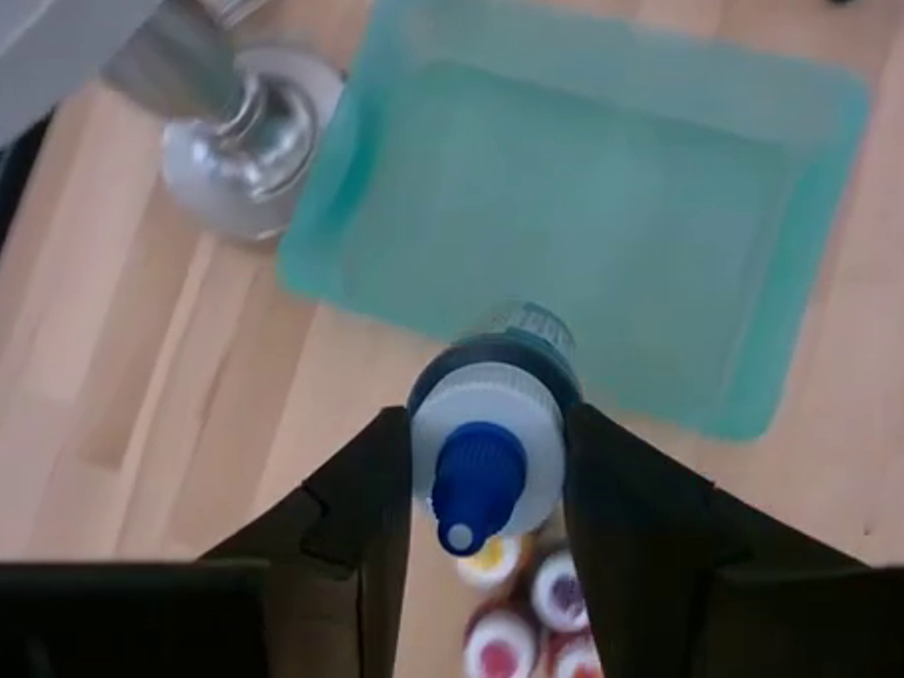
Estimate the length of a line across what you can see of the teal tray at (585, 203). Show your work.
True size ≈ 28.5 cm
Edges: (337, 116), (817, 267)
Apparent size = sqrt((817 - 337)^2 + (267 - 116)^2) = 503 px
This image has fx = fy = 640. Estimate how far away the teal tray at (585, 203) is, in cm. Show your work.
Depth = focal length * true size / apparent size = 640 * 28.5 / 503 = 36.3 cm
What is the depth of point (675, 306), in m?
0.37
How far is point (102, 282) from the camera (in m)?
0.43
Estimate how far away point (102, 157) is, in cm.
45.0
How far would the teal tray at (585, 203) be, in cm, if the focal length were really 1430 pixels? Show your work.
Depth = focal length * true size / apparent size = 1430 * 28.5 / 503 = 81.0 cm
